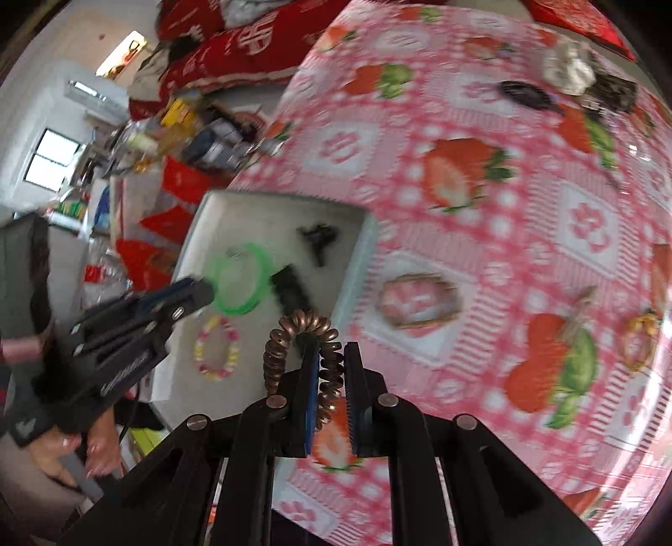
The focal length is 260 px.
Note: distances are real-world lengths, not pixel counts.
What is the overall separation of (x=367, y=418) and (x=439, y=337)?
12.8 centimetres

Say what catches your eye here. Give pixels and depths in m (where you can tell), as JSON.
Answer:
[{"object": "bronze spiral hair tie", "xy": [291, 333]}, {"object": "tabletop", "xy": [482, 209], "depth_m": 0.173}]

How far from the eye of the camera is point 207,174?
542 millimetres

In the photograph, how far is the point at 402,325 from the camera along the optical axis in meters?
0.187

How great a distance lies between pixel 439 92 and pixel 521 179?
13.4cm

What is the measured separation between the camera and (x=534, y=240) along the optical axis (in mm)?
151

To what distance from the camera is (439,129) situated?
19.7 cm

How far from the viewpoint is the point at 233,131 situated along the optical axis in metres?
0.555

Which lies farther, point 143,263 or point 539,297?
point 143,263

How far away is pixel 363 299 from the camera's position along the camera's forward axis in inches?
8.00

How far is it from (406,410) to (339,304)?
0.364 feet

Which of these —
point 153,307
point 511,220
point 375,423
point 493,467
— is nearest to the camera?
point 493,467

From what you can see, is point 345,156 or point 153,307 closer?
point 153,307

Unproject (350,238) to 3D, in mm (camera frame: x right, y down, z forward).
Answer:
(18, -40, 210)

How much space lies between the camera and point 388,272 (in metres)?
0.199

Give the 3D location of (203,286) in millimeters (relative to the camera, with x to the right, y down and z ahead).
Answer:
(-91, 0, 170)

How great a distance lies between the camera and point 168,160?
0.428 m

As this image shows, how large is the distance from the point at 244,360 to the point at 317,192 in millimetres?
179
